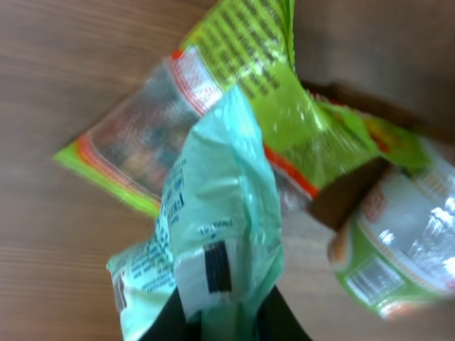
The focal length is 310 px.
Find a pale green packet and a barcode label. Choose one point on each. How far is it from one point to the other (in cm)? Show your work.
Pale green packet: at (214, 249), depth ≈ 6.8 cm
Barcode label: at (374, 280), depth ≈ 19.6 cm
Gap in the image plane ≈ 11.0 cm
Depth gap = 19.6 - 6.8 = 12.8 cm
Total distance = sqrt(gap in the image plane^2 + depth gap^2) = sqrt(11.0^2 + 12.8^2) = 16.9 cm
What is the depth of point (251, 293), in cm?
6.8
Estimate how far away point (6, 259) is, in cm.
23.0
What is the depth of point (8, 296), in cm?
25.1
